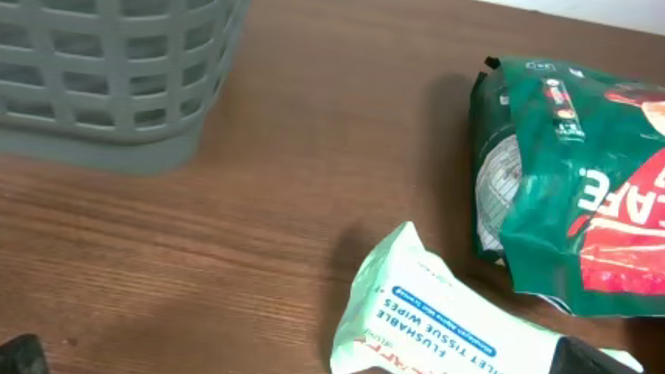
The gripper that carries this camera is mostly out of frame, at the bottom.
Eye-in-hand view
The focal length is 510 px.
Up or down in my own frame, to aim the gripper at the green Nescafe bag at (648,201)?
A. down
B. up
A. down
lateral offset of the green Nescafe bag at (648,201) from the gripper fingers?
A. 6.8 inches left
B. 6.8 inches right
B. 6.8 inches right
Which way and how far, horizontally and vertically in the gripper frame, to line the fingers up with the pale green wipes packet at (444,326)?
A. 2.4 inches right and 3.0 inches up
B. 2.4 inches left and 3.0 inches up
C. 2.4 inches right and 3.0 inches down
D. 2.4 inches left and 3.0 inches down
C. 2.4 inches right and 3.0 inches down
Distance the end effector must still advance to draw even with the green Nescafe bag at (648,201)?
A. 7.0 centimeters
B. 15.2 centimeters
B. 15.2 centimeters
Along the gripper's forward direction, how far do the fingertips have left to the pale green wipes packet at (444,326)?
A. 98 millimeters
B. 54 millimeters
A. 98 millimeters
